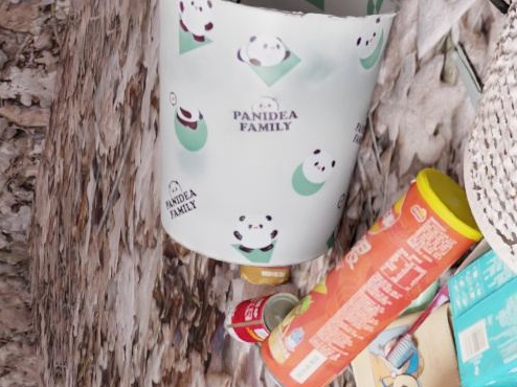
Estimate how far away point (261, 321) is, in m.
1.10
